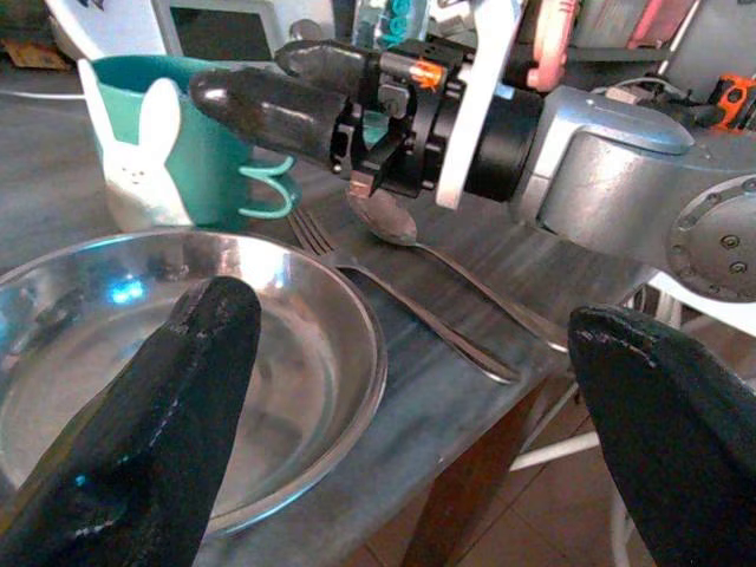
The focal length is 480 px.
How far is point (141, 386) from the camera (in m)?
0.063
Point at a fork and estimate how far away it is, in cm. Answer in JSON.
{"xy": [315, 241], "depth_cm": 30.6}
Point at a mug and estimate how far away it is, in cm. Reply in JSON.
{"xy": [177, 170], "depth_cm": 22.8}
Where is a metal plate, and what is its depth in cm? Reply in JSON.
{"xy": [79, 307], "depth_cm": 20.9}
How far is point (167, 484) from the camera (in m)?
0.061
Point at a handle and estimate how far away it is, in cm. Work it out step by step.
Pixel: (478, 354)
Edge pixels: (358, 265), (513, 382)
Size in the image = sqrt((513 - 358)^2 + (382 - 265)^2) = 194 px
Real size ≈ 11.0 cm
Depth = focal length * real size / size in the image = 480 * 11.0 / 194 = 27.2 cm
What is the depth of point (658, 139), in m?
0.168
